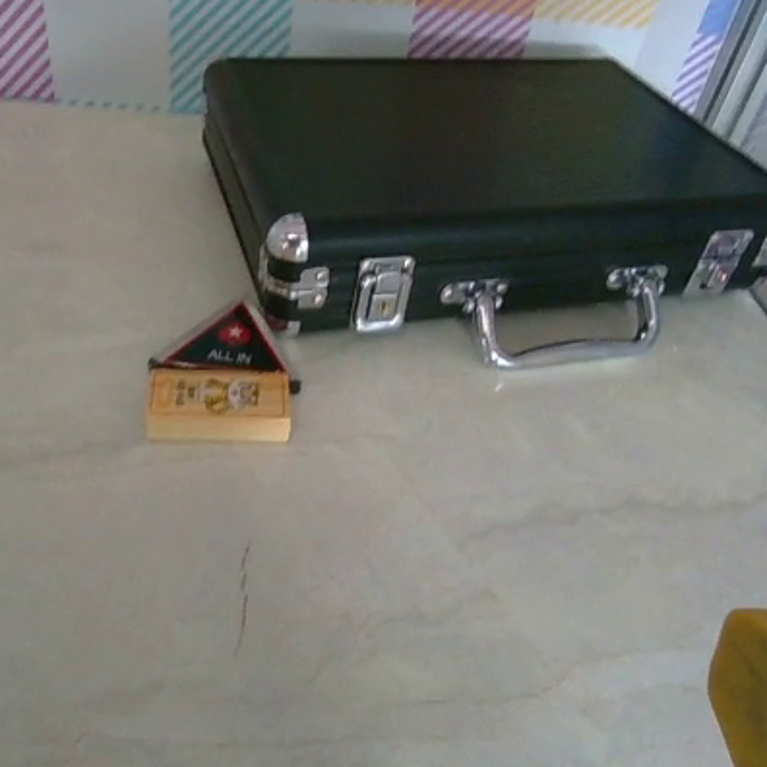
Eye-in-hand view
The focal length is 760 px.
Prompt: From the tips of the fingers, how far is it to the small orange-brown triangular block, in centimeters?
Response: Around 24.4 centimetres.

Prompt: sideways offset the black case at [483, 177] vs gripper
Use centimeters.
Response: 8.1 centimetres to the right.

Prompt: How far does the hand need to go straight ahead to be even with the black case, in centimeters?
Response: Around 32.2 centimetres.

